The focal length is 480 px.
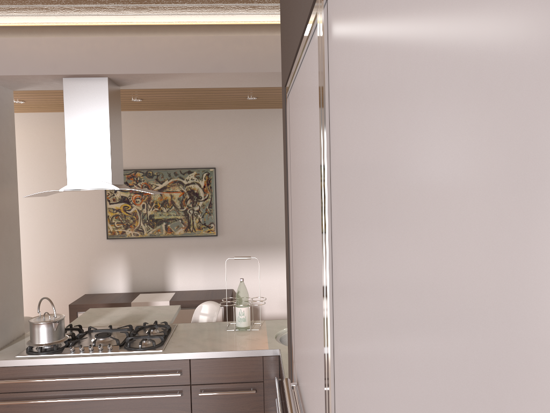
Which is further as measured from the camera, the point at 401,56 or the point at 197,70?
the point at 197,70

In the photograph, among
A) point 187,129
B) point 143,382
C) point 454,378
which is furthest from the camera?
point 187,129

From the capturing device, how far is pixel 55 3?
2284 millimetres

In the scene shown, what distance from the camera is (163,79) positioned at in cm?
276

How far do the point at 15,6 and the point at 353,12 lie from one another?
7.97 ft

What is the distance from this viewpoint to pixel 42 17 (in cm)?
246

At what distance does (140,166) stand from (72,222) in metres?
1.01

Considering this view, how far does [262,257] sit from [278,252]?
199mm

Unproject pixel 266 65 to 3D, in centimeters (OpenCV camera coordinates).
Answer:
(-5, -78, 263)

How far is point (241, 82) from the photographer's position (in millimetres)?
2864

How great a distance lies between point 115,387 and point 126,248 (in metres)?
3.12

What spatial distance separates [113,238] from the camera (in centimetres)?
551

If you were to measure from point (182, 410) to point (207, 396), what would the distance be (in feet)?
0.50

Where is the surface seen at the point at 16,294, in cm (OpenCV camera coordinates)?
(-159, 54, 293)

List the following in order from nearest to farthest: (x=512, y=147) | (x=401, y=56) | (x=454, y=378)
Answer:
(x=512, y=147)
(x=454, y=378)
(x=401, y=56)

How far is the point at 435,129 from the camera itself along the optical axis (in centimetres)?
25

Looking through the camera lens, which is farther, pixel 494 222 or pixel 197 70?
pixel 197 70

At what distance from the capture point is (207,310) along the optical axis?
3.97 m

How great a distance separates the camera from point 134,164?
5.51 metres

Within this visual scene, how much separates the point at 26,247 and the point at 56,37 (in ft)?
11.9

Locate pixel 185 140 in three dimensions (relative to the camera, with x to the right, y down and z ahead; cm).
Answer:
(-104, -77, 553)

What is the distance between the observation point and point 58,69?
2576 millimetres

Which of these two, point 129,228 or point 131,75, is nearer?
point 131,75
